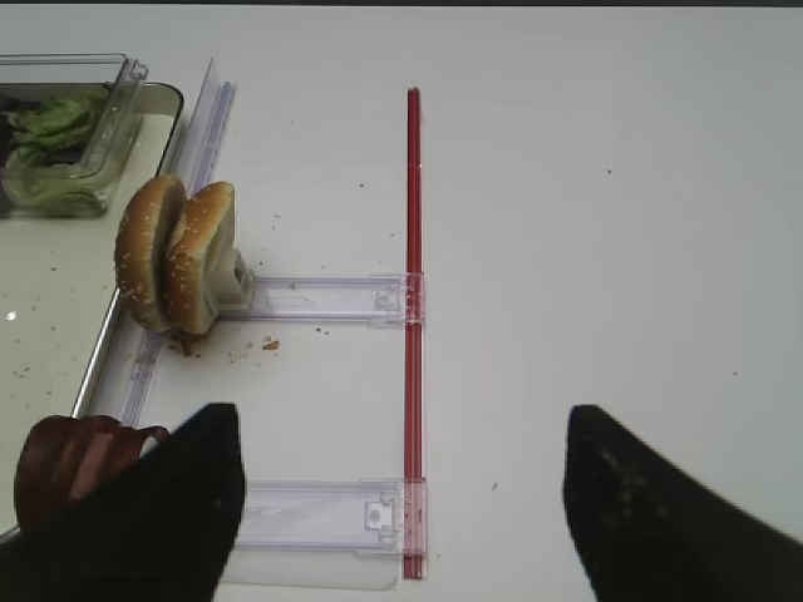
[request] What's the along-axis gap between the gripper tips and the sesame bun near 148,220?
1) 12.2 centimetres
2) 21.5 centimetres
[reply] 2
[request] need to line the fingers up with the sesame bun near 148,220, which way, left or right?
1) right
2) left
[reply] 2
